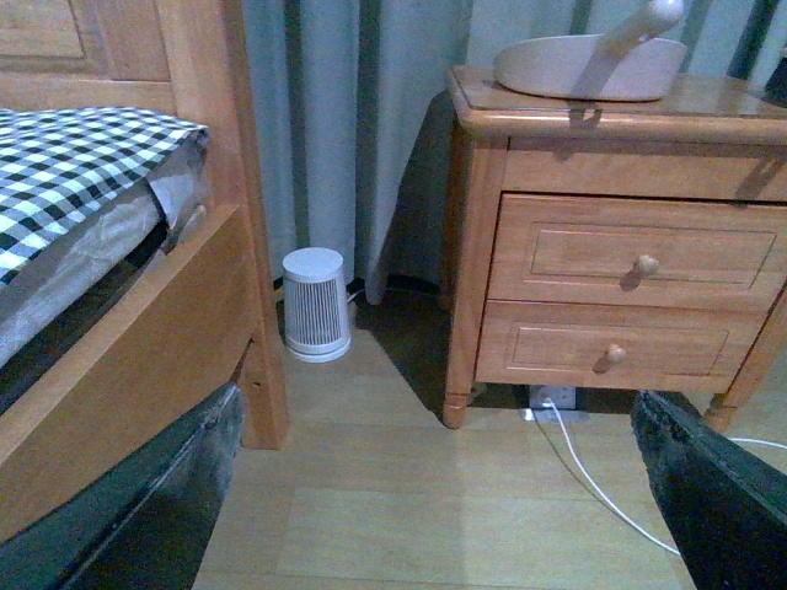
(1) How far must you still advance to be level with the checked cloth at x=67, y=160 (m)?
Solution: Something like 0.28 meters.
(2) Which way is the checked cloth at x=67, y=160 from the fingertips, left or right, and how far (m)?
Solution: Looks like 0.24 meters to the left.
